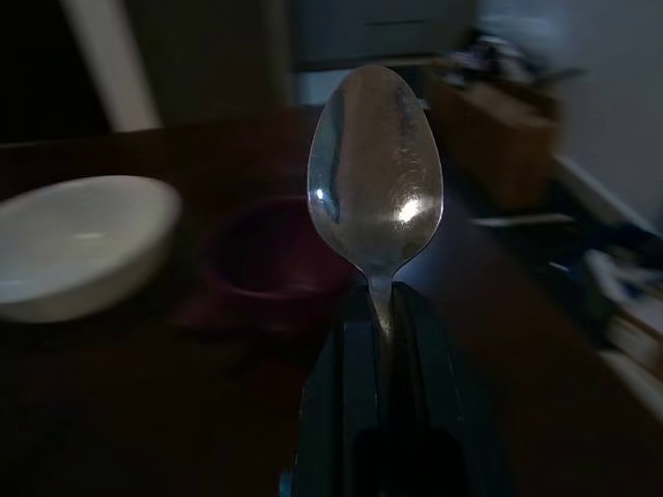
In three-dimensional space, how far apart are point column 442, row 329 and point column 367, row 296?
0.026 m
depth of point column 367, row 296
Maybe 0.107 m.
Between point column 352, row 193 and point column 426, row 324, which is nearer the lens?
Point column 426, row 324 sits closer.
Where along the depth axis is point column 343, row 237, counting from the camera?
0.121 m.
Can you tell how far point column 132, row 216 is from the camera?
It's about 0.373 m away.
How much distance separates the camera from point column 442, row 329?
Estimated at 0.086 m.
